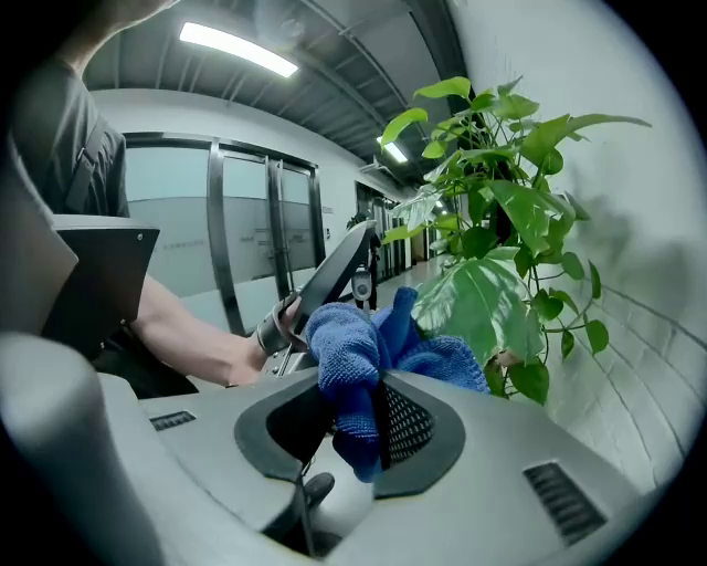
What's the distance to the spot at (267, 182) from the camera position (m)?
2.09
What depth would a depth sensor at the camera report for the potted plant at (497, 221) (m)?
0.36
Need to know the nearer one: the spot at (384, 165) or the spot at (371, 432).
spot at (371, 432)
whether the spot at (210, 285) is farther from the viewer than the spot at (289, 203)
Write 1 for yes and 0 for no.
0
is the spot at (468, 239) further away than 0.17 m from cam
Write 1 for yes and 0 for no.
1
